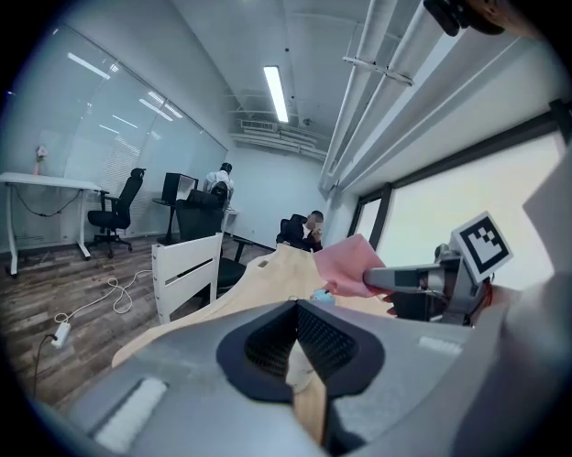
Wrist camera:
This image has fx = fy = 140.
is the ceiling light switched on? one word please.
yes
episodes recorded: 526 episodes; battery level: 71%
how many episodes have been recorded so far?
526 episodes have been recorded so far.
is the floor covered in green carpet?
no, the floor looks like greyish brown wood planks.
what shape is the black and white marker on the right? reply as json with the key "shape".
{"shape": "square"}
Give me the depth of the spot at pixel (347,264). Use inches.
About 7.9 inches.
